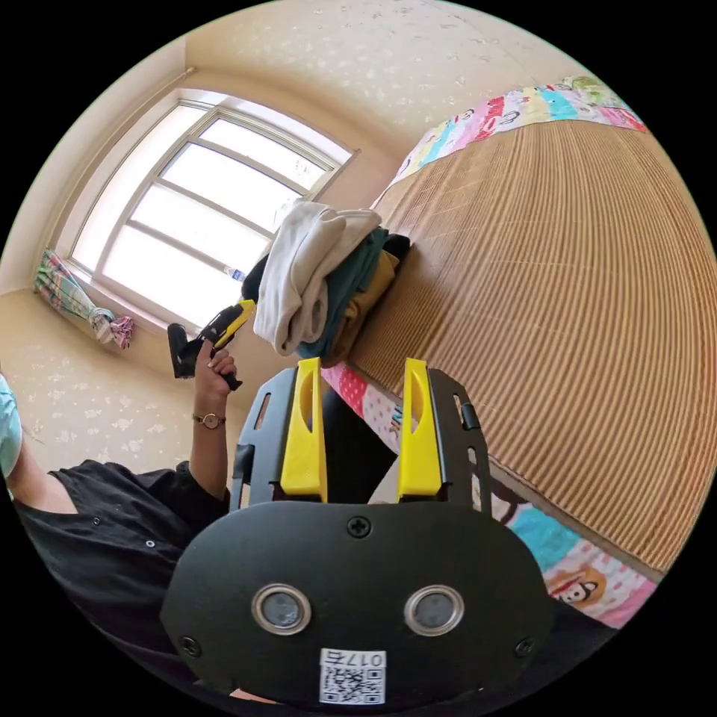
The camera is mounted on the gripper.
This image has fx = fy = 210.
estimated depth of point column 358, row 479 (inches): 13.7
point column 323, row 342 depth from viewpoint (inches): 14.2
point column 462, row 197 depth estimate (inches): 13.0
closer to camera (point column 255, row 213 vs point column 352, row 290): point column 352, row 290
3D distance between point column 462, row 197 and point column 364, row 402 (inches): 18.7
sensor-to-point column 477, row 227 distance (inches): 10.7
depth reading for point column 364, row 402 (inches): 13.6
